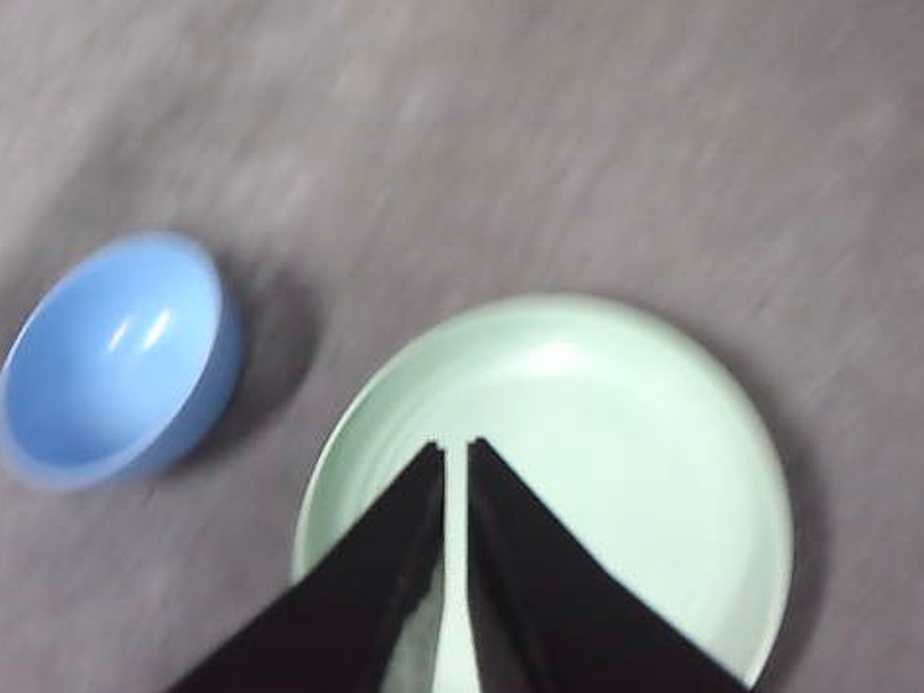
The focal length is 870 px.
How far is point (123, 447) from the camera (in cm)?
46.3
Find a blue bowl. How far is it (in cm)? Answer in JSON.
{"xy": [119, 373], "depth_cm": 49.4}
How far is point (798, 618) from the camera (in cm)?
31.5
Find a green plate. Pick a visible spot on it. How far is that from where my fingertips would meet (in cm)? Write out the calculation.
Where the fingertips would meet: at (459, 469), depth ≈ 12.3 cm
Green plate: at (637, 437), depth ≈ 36.5 cm
Forward = object depth − fingertip depth = 36.5 − 12.3 = 24.2 cm
Right of the fingertips ≈ 7.6 cm
Down from the fingertips ≈ 4.5 cm
Total distance = √(forward² + right² + down²) = √(24.2² + 7.6² + 4.5²) = 25.8 cm
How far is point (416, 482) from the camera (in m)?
0.107
